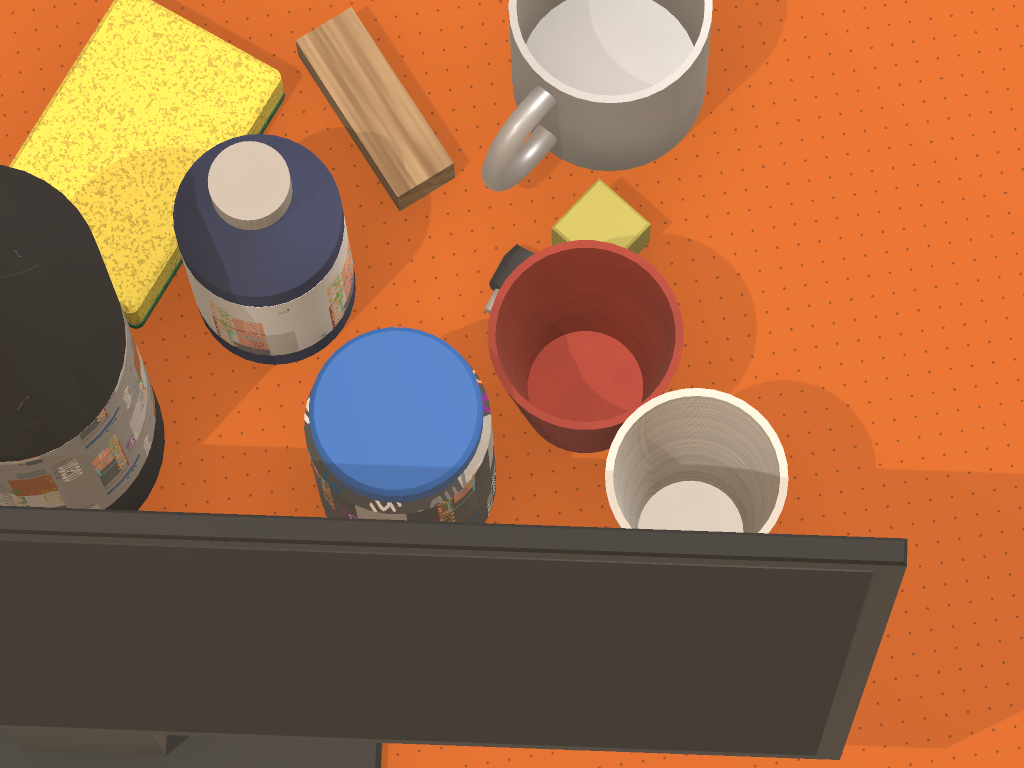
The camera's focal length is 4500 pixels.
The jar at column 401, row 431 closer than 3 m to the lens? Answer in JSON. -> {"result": true}
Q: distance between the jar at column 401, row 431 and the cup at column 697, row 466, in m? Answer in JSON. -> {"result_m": 0.15}
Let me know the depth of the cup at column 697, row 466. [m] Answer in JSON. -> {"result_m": 1.74}
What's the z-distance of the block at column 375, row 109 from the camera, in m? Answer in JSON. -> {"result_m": 1.78}
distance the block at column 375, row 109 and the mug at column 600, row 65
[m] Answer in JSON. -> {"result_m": 0.09}
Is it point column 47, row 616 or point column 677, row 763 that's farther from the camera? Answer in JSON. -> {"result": "point column 677, row 763"}
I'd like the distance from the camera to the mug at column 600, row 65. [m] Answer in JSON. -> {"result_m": 1.80}
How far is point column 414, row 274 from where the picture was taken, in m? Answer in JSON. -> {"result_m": 1.78}
